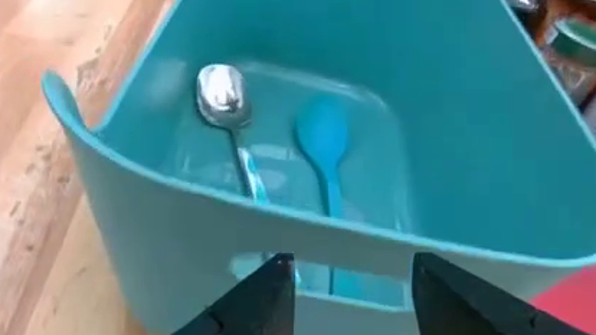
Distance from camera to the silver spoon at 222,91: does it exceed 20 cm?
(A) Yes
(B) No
(A)
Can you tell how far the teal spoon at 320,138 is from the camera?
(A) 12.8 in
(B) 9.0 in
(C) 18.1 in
(A)
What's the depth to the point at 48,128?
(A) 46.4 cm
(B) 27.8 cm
(B)
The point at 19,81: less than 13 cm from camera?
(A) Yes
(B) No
(B)
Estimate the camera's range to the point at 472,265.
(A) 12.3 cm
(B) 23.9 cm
(A)
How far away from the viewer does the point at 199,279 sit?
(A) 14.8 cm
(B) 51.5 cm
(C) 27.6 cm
(A)
